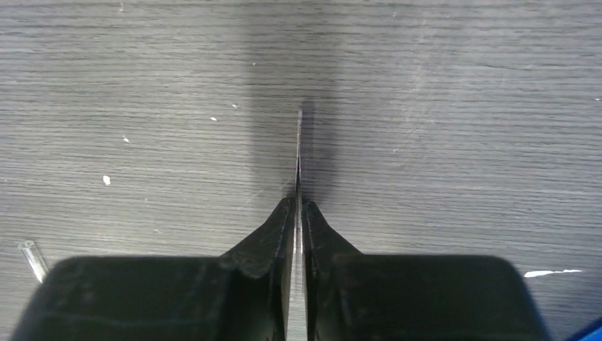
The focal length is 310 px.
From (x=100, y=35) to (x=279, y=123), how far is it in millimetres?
77

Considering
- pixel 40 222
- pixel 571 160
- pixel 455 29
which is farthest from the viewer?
pixel 40 222

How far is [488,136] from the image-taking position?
0.124m

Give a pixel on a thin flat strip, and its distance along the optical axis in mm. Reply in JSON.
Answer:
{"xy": [298, 152], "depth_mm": 136}

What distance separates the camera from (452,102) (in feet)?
0.390

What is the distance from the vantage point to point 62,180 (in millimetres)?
156

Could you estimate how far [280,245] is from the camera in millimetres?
88

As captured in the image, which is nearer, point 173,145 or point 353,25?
point 353,25

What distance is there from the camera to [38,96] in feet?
0.438

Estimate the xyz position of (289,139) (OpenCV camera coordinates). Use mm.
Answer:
(-6, -14, 133)

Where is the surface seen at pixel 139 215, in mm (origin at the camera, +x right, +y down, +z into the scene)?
(-88, 24, 164)

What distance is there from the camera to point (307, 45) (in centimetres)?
11.3

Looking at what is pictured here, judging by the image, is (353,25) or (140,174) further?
(140,174)

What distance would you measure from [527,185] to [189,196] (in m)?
0.158

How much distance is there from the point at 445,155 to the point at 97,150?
0.159 m

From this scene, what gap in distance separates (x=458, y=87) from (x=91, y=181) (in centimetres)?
17.6

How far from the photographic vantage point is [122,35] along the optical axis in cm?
11.7

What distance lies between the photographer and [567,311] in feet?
0.567
